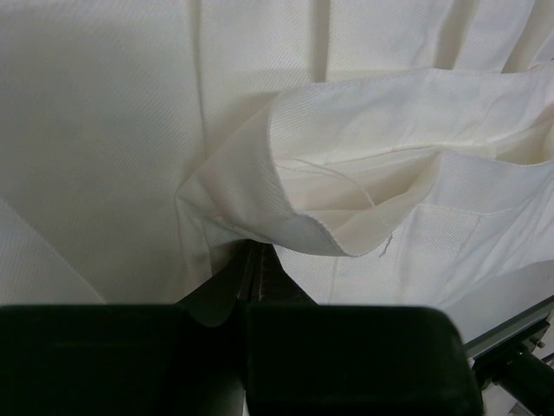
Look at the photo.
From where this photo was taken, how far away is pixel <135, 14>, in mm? 95 millimeters
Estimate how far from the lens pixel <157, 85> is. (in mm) 107 millimeters
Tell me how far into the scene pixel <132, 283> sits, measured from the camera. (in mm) 133 millimeters
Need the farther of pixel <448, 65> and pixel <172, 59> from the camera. pixel <448, 65>
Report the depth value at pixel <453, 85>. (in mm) 164 millimeters
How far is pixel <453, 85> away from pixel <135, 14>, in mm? 144 millimeters
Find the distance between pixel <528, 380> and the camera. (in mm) 436 millimeters
